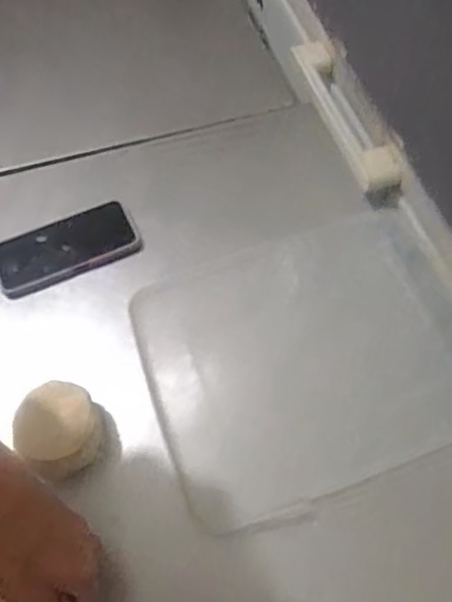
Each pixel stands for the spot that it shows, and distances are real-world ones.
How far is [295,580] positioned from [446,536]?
0.15 metres

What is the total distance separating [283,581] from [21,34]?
0.95m

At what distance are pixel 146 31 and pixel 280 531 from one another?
775 millimetres

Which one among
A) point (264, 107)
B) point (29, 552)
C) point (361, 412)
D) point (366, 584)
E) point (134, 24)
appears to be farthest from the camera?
point (134, 24)

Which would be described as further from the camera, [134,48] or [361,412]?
[134,48]

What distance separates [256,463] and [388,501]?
131 mm

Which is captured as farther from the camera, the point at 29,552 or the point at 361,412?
the point at 361,412

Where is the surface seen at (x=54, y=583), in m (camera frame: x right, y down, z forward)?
(-0.122, 0.202, 0.436)

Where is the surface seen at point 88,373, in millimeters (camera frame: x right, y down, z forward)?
(-157, 83, 684)

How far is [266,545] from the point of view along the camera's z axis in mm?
556

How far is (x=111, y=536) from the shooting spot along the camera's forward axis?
1.914ft

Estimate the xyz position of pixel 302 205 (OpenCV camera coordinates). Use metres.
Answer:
(0.100, -0.125, 0.762)

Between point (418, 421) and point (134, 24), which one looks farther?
point (134, 24)

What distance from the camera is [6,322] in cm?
68.5

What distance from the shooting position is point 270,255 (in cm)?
69.0

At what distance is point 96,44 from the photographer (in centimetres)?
96.0

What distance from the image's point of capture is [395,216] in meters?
0.71

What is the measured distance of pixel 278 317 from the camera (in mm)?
661

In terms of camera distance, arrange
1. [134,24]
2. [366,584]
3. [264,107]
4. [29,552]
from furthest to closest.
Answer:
[134,24], [264,107], [366,584], [29,552]

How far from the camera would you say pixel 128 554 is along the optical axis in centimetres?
58.5

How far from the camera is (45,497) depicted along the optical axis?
0.45 m

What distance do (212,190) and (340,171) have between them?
17.7 centimetres

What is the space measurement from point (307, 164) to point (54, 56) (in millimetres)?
516
